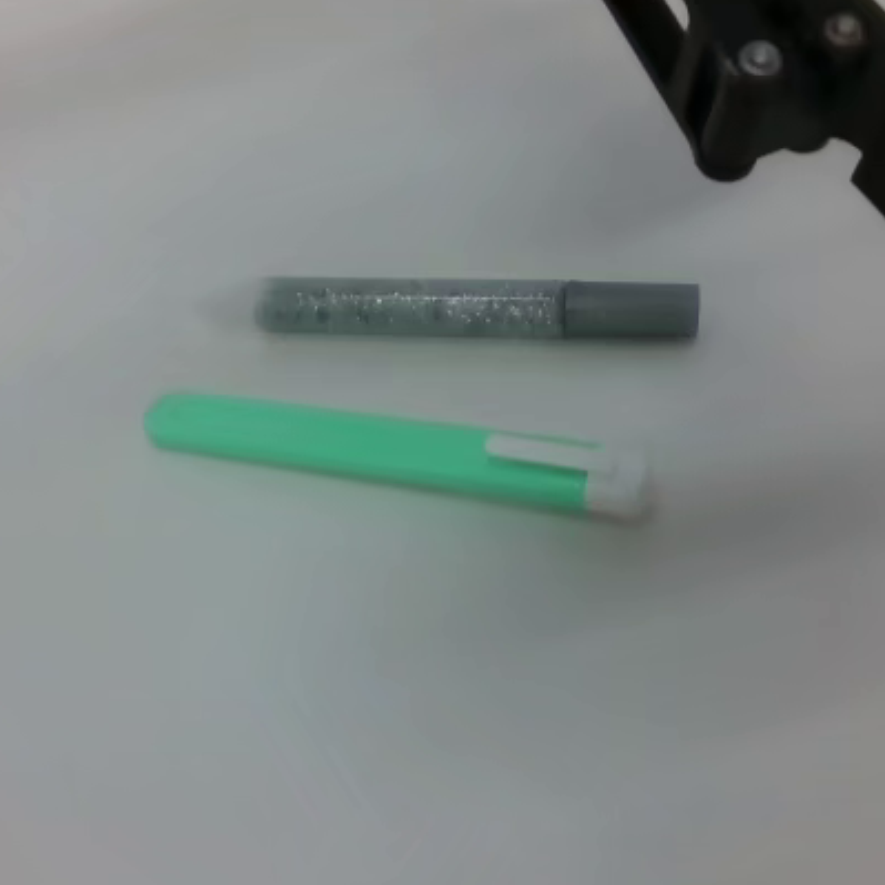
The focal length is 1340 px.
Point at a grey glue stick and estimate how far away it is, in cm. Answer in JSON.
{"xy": [482, 307], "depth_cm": 33.7}
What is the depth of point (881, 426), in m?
0.31
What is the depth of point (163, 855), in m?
0.27
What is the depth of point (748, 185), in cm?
36.8
